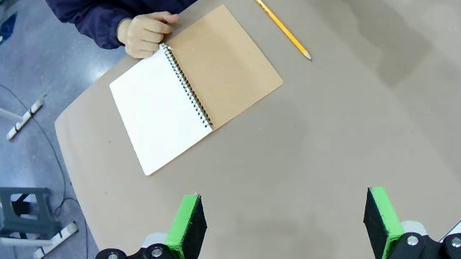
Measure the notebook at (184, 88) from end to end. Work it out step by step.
Real span ≈ 27.8 cm
Endpoints: (126, 129), (253, 42)
Span in pixels = sqrt((253 - 126)^2 + (129 - 42)^2) = 154 px
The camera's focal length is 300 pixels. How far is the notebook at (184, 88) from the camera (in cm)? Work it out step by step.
Distance = focal length * real span / span in pixels = 300 * 27.8 / 154 = 54.2 cm
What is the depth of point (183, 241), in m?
0.10
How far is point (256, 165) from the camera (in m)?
0.45
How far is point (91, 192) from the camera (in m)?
0.50
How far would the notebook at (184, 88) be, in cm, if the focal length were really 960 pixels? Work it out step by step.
Distance = focal length * real span / span in pixels = 960 * 27.8 / 154 = 173.3 cm
